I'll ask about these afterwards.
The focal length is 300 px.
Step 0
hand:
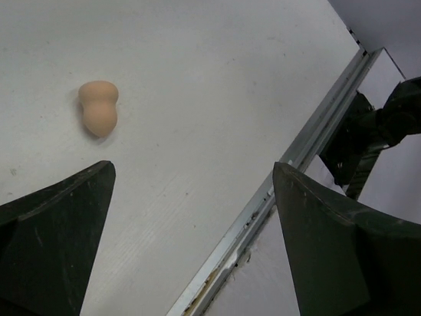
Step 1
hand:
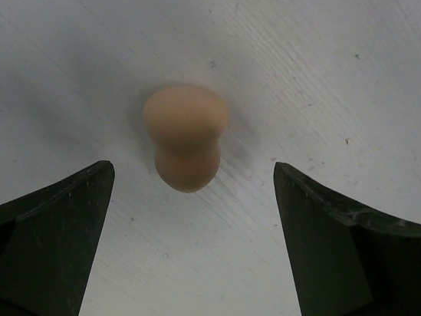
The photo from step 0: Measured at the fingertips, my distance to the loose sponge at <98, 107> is 0.178 metres.
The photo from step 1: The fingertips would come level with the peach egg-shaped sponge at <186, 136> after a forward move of 0.012 metres.
